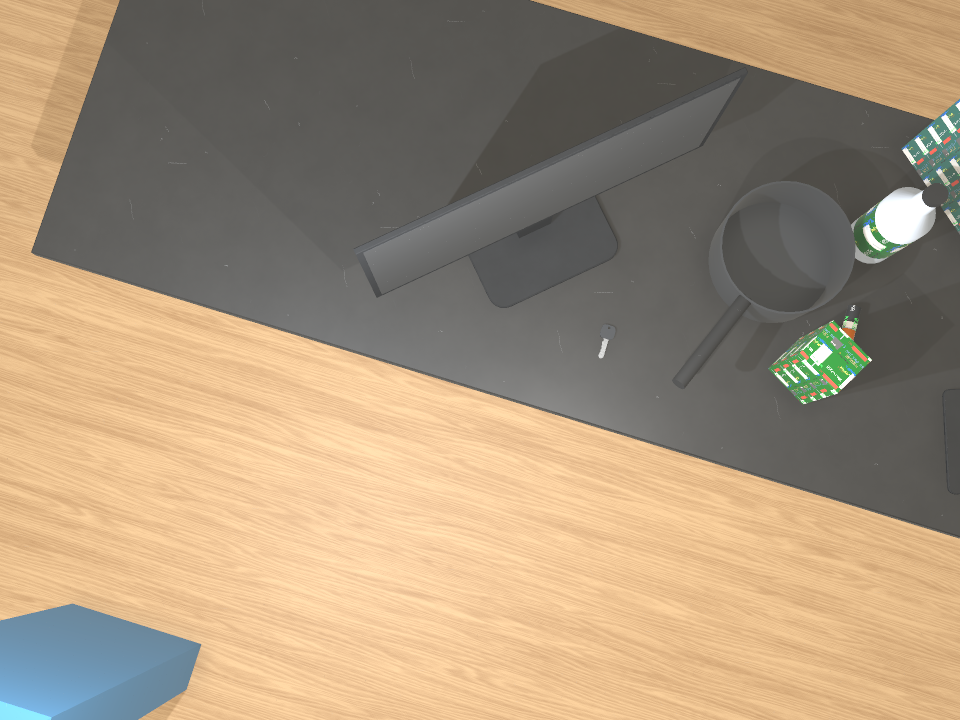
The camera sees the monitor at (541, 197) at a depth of six feet.
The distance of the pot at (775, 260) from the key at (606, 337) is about one foot.
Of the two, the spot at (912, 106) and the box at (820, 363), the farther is the spot at (912, 106).
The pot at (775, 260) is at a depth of seven feet.
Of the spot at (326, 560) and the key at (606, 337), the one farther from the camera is the spot at (326, 560).
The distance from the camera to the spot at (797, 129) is seven feet.
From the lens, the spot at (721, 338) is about six feet away.
